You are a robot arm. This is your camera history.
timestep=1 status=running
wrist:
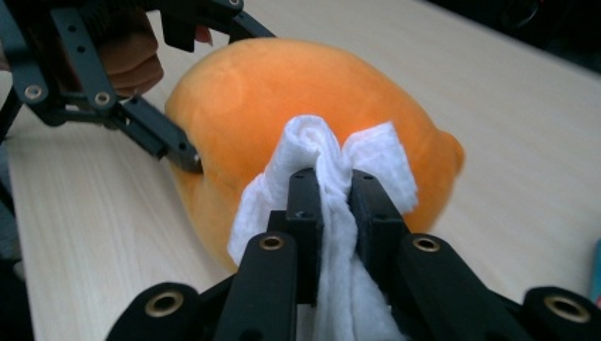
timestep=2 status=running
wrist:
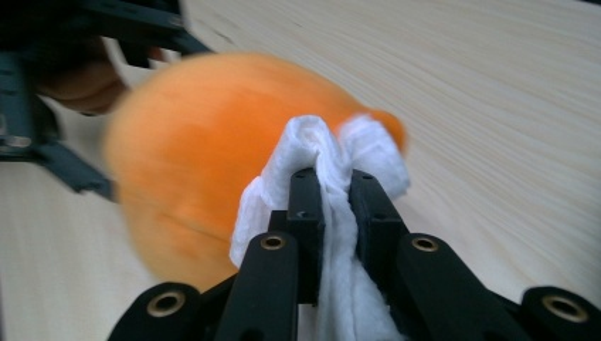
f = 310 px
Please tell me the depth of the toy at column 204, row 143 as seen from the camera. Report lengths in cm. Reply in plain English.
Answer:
Measured from the camera, the toy at column 204, row 143 is 10.6 cm away.
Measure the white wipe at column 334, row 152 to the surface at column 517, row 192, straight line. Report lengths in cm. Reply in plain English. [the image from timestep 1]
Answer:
Measured in 3D, the distance from the white wipe at column 334, row 152 to the surface at column 517, row 192 is 23.3 cm.
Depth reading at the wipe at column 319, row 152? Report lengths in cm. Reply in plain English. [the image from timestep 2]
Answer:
The camera sees the wipe at column 319, row 152 at a depth of 10.1 cm.
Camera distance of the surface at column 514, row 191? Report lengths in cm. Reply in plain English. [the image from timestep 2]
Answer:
Relative to the camera, the surface at column 514, row 191 sits at a depth of 20.6 cm.
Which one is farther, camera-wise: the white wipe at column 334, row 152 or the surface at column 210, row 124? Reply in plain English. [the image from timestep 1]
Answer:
Given the white wipe at column 334, row 152 and the surface at column 210, row 124, the farther one from the lens is the surface at column 210, row 124.
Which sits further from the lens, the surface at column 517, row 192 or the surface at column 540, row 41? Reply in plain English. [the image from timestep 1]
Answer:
Between the surface at column 517, row 192 and the surface at column 540, row 41, the one that lies farther from the camera is the surface at column 540, row 41.
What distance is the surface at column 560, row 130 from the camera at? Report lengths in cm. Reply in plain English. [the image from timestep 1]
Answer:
Relative to the camera, the surface at column 560, row 130 sits at a depth of 31.1 cm.
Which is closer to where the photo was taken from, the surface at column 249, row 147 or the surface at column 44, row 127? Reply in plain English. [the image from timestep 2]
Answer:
Depth-wise, of the surface at column 249, row 147 and the surface at column 44, row 127, the nearer is the surface at column 249, row 147.
